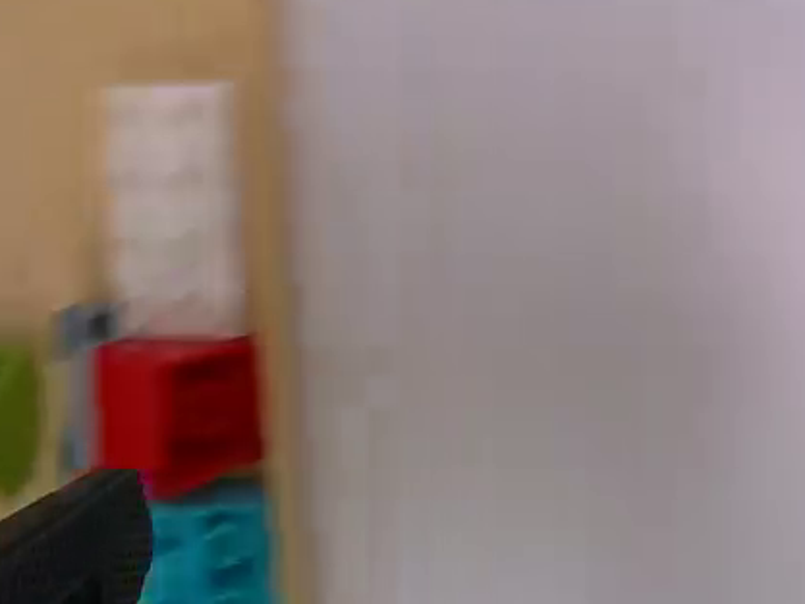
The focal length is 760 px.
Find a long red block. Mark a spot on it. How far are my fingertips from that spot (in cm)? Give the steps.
Where the fingertips would meet: at (512, 502), depth ~ 9.5 cm
Long red block: at (176, 400), depth ~ 17.1 cm
Forward = object depth - fingertip depth = 17.1 - 9.5 = 7.6 cm
Right of the fingertips ~ -7.6 cm
Down from the fingertips ~ 0.5 cm
Total distance = sqrt(forward**2 + right**2 + down**2) = sqrt(7.6**2 + (-7.6)**2 + 0.5**2) = 10.8 cm
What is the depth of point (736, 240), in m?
0.18
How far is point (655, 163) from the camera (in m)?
0.18
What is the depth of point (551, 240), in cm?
18.5
